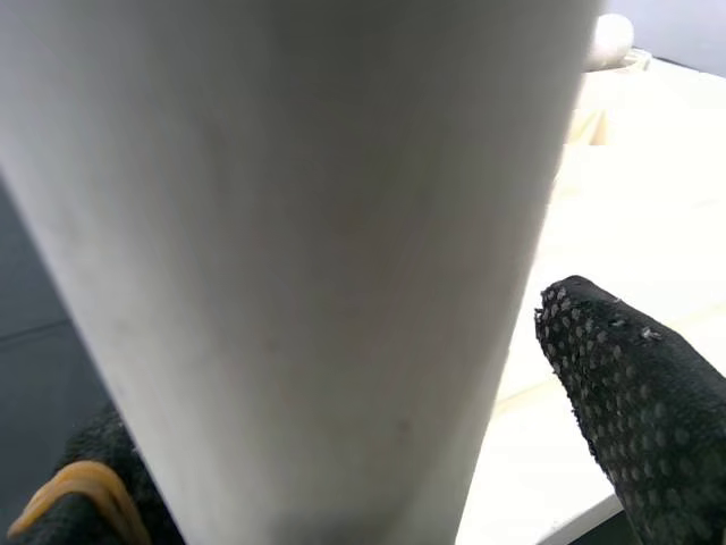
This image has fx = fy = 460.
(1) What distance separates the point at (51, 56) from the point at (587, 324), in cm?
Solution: Approximately 8 centimeters
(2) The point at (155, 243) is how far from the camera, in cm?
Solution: Approximately 4 centimeters
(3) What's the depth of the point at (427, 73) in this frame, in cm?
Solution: Approximately 4 centimeters
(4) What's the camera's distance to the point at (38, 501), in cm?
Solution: Approximately 6 centimeters
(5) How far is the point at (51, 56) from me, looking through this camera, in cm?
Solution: Approximately 4 centimeters
